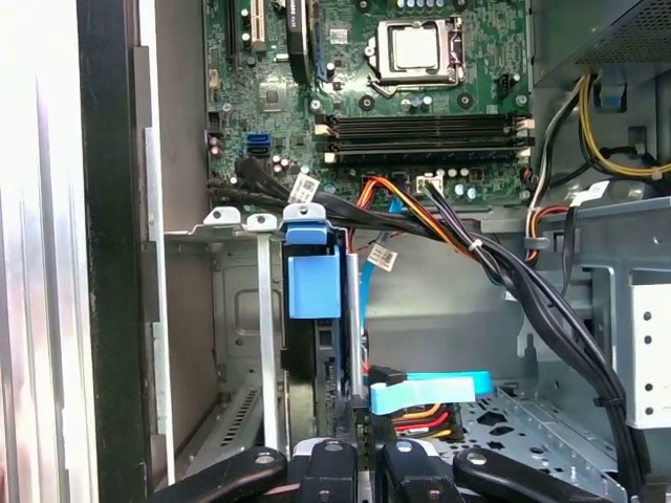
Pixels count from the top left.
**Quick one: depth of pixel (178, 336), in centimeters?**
Pixel (178, 336) sits about 23.8 cm away.

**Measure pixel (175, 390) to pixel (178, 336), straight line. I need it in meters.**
Somewhere around 0.030 m.

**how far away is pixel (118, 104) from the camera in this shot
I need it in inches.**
The camera is 6.0 in from pixel (118, 104).

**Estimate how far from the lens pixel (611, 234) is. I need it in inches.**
About 9.1 in.

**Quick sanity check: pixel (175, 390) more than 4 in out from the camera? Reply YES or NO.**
YES

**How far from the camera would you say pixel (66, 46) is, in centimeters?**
Looks like 32.4 cm.

